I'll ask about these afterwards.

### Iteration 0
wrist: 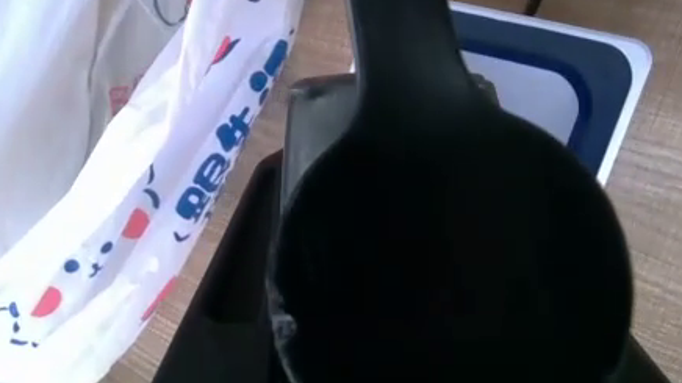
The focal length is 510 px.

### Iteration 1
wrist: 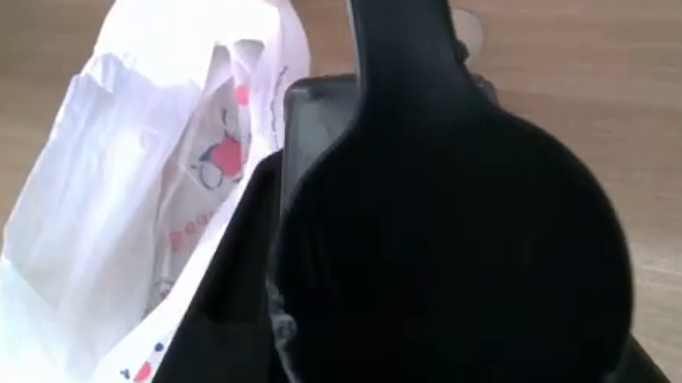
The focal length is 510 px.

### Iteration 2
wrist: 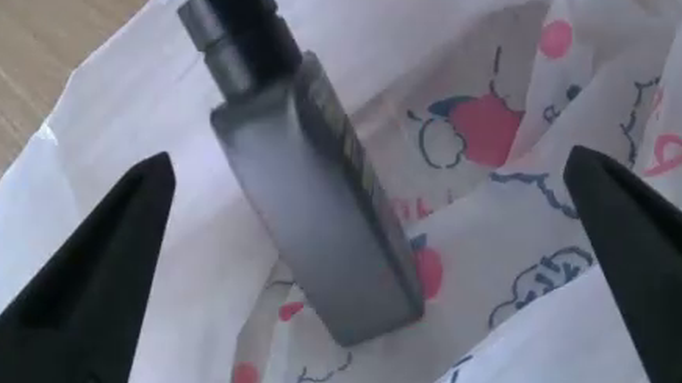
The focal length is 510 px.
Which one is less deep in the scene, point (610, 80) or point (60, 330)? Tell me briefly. Point (60, 330), by the look of it.
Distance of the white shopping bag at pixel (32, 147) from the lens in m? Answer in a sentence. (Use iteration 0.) It's roughly 0.285 meters from the lens.
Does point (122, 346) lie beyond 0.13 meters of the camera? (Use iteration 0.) yes
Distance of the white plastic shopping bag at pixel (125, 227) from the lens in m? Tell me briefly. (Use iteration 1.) 0.422 meters or so.
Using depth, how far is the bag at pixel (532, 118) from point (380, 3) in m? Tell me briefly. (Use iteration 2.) About 0.084 meters, straight-line.
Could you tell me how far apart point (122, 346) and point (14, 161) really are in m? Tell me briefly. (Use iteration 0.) Roughly 0.123 meters.
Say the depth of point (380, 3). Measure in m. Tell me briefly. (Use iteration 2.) 0.230 meters, roughly.
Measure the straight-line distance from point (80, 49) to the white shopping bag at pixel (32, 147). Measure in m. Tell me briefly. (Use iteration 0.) Approximately 0.062 meters.
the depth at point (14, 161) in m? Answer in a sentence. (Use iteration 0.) It's roughly 0.281 meters from the lens.
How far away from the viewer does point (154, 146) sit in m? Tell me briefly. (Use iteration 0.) 0.174 meters from the camera.
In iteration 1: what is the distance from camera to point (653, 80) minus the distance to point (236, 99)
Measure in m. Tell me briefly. Looks like -0.088 meters.
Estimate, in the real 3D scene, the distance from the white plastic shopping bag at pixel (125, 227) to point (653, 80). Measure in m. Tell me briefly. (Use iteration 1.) Approximately 0.404 meters.
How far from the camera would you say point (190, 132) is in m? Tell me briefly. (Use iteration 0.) Somewhere near 0.199 meters.
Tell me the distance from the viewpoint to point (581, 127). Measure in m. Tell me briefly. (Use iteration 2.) Roughly 0.217 meters from the viewpoint.
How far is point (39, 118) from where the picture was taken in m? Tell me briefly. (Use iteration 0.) Estimated at 0.285 meters.
